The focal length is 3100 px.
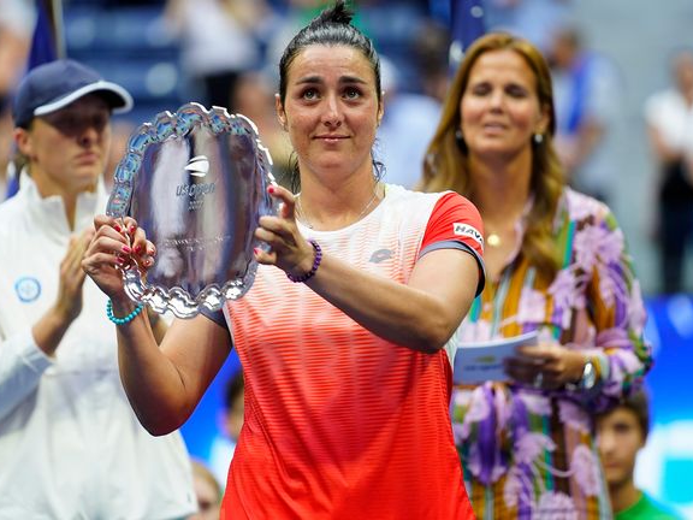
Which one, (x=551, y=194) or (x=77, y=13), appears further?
(x=77, y=13)

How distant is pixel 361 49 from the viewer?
6.32 meters

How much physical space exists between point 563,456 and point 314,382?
111 inches

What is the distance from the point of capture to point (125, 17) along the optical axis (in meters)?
25.5

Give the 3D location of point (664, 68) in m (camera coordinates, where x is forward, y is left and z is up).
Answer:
(23.86, -2.45, 1.48)

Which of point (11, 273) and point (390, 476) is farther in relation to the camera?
point (11, 273)

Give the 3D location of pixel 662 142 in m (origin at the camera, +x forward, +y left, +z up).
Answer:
(19.02, -1.94, 0.72)

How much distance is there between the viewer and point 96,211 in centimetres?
906

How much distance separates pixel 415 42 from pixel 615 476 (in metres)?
10.0

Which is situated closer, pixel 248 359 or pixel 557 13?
pixel 248 359

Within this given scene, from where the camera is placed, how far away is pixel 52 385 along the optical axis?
342 inches

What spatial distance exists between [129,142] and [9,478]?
2471 millimetres

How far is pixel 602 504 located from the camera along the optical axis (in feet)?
29.2

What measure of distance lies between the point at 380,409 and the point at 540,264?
2929 millimetres

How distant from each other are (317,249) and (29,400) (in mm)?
3301

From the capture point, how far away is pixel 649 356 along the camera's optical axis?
9104 mm

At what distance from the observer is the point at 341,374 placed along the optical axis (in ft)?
20.1

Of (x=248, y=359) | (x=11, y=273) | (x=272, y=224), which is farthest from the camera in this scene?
(x=11, y=273)

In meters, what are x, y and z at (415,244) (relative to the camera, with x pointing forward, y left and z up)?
(6.31, -0.14, 0.03)

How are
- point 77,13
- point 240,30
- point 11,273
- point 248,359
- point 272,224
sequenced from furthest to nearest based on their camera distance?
point 77,13, point 240,30, point 11,273, point 248,359, point 272,224

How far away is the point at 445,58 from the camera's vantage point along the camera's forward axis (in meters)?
17.8

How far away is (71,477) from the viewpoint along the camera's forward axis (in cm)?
853

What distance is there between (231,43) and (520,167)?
11939 millimetres
